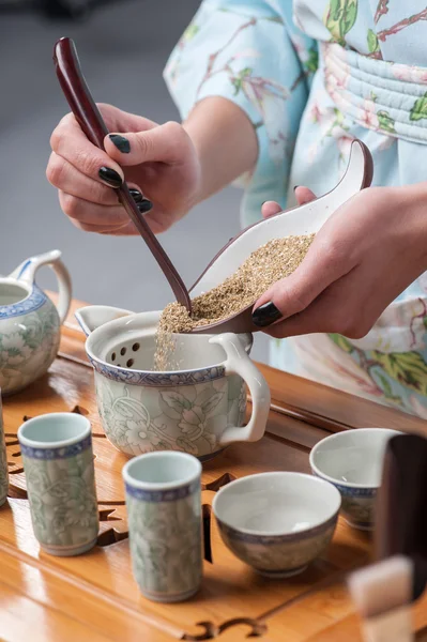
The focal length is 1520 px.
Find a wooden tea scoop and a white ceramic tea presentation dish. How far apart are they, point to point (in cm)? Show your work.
Wooden tea scoop: pixel (96, 138), depth ≈ 88.6 cm
White ceramic tea presentation dish: pixel (281, 229), depth ≈ 89.3 cm
Difference in the image plane ≈ 12.1 cm
Depth difference = 89.3 - 88.6 = 0.7 cm
Total distance = √(difference in the image plane² + depth difference²) = √(12.1² + 0.7²) = 12.1 cm
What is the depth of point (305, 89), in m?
1.052
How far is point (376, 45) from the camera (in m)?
0.920
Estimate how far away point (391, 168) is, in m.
0.947
